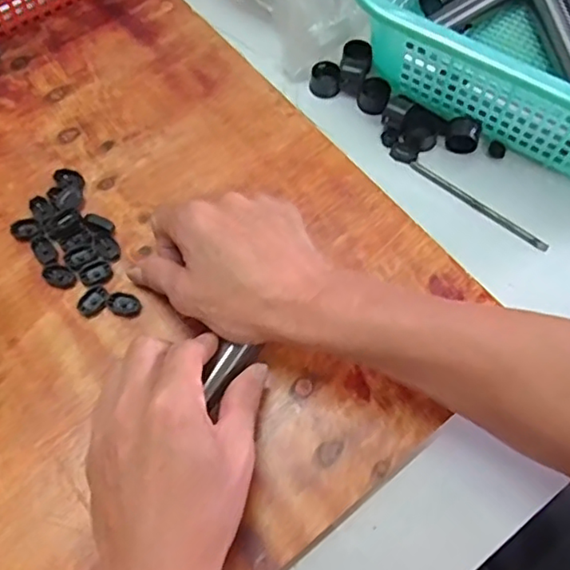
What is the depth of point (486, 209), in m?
0.445
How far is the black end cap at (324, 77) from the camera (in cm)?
48.8
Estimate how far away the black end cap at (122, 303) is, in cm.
39.1
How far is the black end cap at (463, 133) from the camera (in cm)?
45.8
